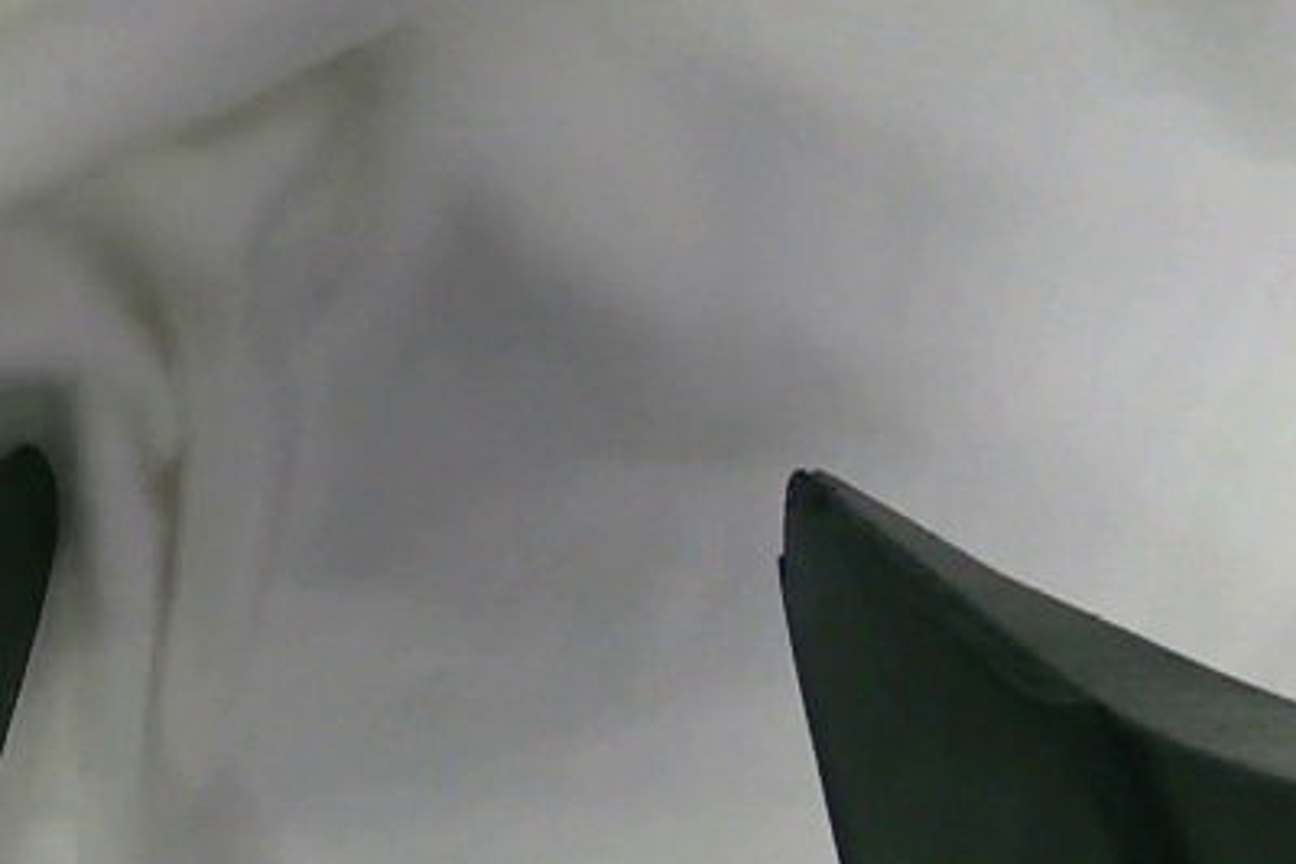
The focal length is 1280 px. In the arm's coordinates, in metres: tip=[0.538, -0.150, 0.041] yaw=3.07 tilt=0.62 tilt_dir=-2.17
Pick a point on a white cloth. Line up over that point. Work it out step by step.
White cloth: pixel (456, 66)
Spot straight below the gripper: (371, 432)
Error right in the picture ~ 0.011 m
Error up in the picture ~ 0.047 m
Picture right, in the arm's axes = (cos(yaw), sin(yaw)) = (cos(3.07), sin(3.07)) = (-0.997, 0.072)
Picture up, in the arm's axes = (-sin(yaw), cos(yaw)) = (-0.072, -0.997)
Move = error right * picture right + error up * picture up = 0.011 * (-0.997, 0.072) + 0.047 * (-0.072, -0.997) = (-0.014, -0.046) m
New position = tip + move = (0.538, -0.150) + (-0.014, -0.046) = (0.524, -0.196) m
Distance to move = sqrt((-0.014)**2 + (-0.046)**2) = 0.048 m
Already lined up (within 0.02 m)? 0.048 >= 0.02, so no
